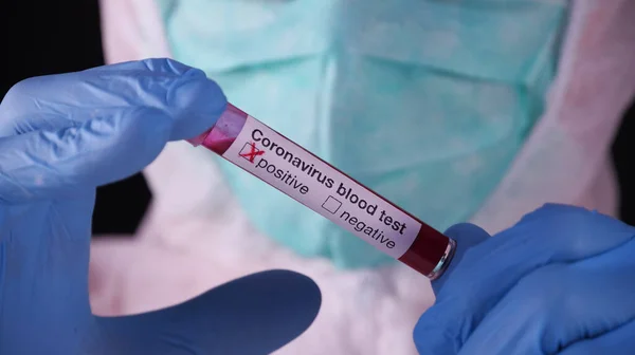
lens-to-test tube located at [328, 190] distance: 285 mm
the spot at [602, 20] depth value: 342 mm
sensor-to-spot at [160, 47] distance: 377 mm
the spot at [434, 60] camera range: 348 mm
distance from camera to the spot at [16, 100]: 286 mm
